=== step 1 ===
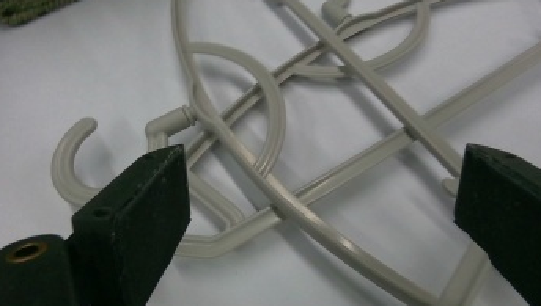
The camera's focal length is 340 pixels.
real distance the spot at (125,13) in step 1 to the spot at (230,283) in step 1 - 241 mm
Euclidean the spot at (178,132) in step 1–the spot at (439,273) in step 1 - 168 mm
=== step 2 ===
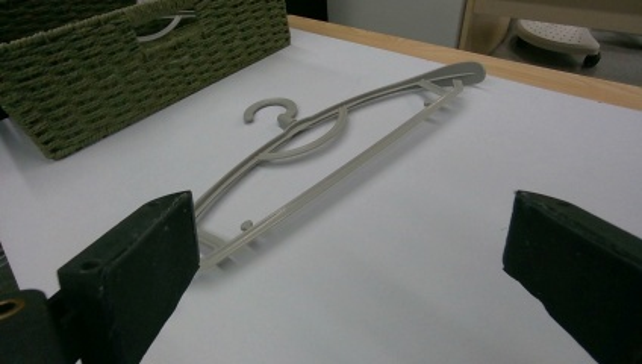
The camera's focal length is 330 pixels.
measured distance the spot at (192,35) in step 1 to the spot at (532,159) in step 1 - 245 mm
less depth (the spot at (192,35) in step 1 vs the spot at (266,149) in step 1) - the spot at (266,149) in step 1
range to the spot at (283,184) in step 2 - 308 mm
